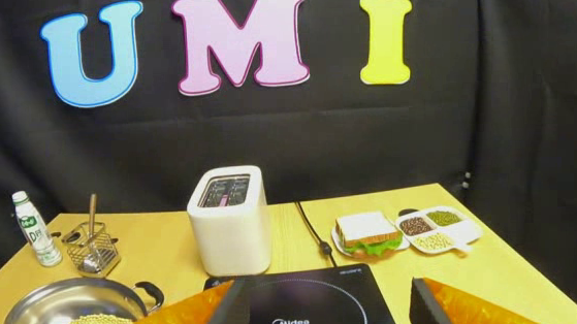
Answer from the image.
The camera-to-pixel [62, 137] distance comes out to 34 inches.
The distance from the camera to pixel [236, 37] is 34 inches.
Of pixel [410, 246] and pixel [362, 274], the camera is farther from pixel [410, 246].
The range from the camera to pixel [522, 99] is 32 inches.
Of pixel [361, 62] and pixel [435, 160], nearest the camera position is pixel [361, 62].
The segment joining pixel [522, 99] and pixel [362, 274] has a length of 31 inches.
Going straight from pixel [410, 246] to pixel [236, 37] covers 29 inches.
